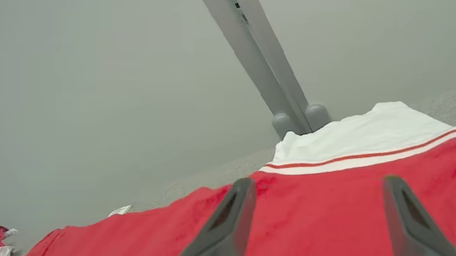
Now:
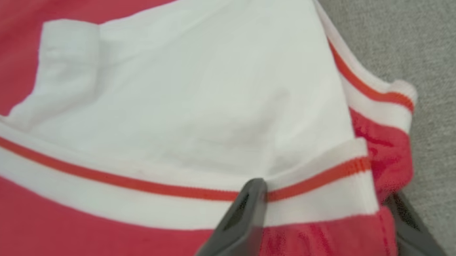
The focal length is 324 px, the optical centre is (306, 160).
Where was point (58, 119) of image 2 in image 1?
out of view
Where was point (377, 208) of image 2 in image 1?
moved
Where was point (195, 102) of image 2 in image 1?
out of view
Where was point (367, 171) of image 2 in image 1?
moved
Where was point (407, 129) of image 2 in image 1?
moved
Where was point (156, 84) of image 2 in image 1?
out of view
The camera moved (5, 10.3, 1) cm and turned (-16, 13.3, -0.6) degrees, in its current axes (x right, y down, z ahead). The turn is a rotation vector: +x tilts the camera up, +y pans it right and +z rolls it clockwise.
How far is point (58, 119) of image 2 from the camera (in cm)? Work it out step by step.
Match in image 1: out of view, so can't triangulate
Estimated depth: about 13.6 cm
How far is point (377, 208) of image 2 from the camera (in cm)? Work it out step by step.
Match in image 1: it moved, so can't triangulate
Estimated depth: about 8.8 cm
